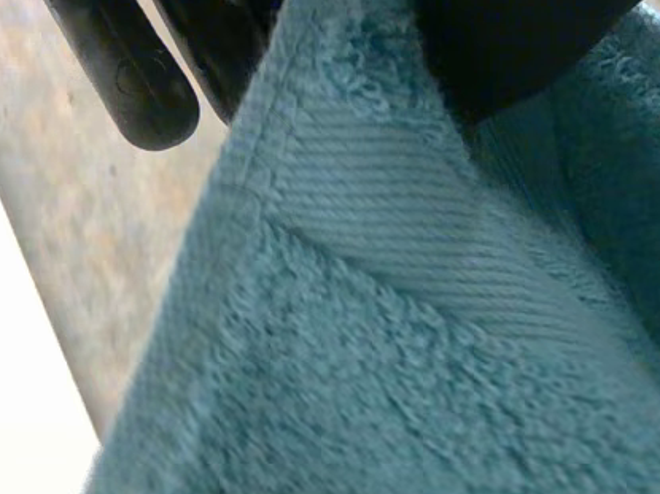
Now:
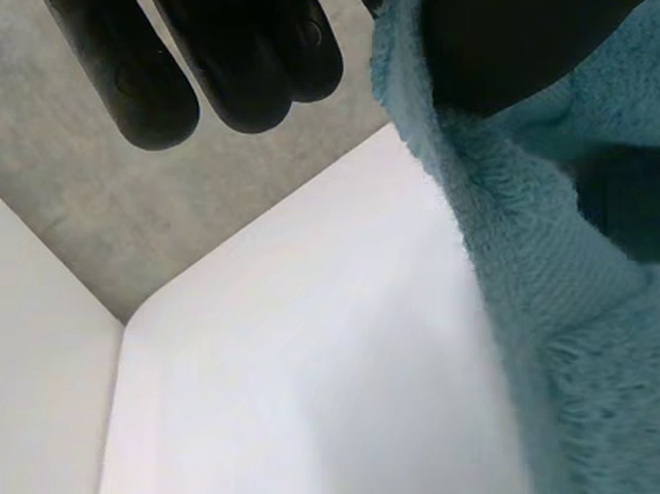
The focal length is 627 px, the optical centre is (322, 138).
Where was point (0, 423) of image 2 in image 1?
out of view
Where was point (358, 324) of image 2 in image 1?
out of view
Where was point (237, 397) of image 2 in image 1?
out of view
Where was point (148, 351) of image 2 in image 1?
out of view
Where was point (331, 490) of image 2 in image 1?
out of view
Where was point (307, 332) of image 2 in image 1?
out of view
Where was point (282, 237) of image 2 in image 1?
out of view
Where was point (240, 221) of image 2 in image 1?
out of view
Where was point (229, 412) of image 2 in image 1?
out of view
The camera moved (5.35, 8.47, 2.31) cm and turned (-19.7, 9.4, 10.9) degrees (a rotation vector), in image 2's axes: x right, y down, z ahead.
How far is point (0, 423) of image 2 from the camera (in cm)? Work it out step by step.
Same point in image 1: out of view, so can't triangulate
Depth ~ 45.1 cm
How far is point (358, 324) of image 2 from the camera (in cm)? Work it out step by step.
Same point in image 1: out of view, so can't triangulate
Depth ~ 46.7 cm
